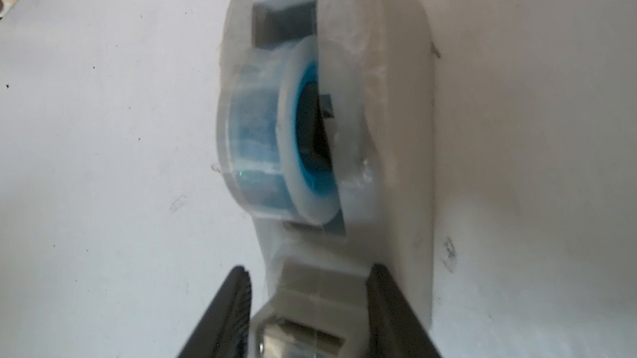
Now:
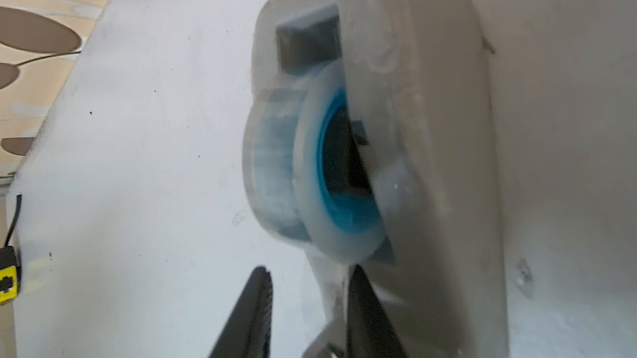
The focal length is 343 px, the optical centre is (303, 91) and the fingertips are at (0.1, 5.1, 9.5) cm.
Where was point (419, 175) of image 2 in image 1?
[377, 147]
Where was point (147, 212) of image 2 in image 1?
[68, 198]
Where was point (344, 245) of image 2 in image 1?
[313, 207]
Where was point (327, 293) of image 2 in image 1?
[275, 267]
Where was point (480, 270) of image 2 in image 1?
[414, 244]
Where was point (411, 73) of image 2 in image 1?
[379, 55]
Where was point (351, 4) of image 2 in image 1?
out of view
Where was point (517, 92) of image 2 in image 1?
[456, 92]
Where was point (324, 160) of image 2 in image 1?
[296, 129]
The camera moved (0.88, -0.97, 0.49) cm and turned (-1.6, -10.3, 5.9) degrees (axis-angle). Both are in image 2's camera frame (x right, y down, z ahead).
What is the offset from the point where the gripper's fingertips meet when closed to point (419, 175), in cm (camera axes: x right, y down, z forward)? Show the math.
In image 1: (377, 147)
Lens distortion: small
Without the rotation = (377, 147) rotated by (1.6, 10.3, -5.9) degrees = (450, 129)
Disparity in y = 129 − 175 = -46 px
Pixels from centre = 129 − 91 = 38 px
Depth = (focal length × move down − pixels from centre × move ahead) / disparity = (343 × (-0.97) − 38 × 0.49) / (-46) = (-332.71 − 18.62) / (-46) = -351.33 / (-46) = 7.6 cm
Right of the camera ≈ 2.6 cm
Down from the camera ≈ 1.7 cm
From the fingertips = (right, down, depth) − fingertips = (2.6, 1.7, 7.6) − (0.1, 5.1, 9.5) = (2.5, -3.4, -1.9) cm
Would closing now pinch that exact spot? no
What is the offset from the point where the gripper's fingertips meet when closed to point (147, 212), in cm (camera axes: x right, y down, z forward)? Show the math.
In image 1: (68, 198)
Lens distortion: small, but non-square pixels can throw off triangulation
Depth ≈ 26.9 cm
Right of the camera ≈ -12.3 cm
Down from the camera ≈ 8.8 cm
From the fingertips = (right, down, depth) − fingertips = (-12.3, 8.8, 26.9) − (0.1, 5.1, 9.5) = (-12.4, 3.7, 17.4) cm
Would closing now pinch that exact spot? no
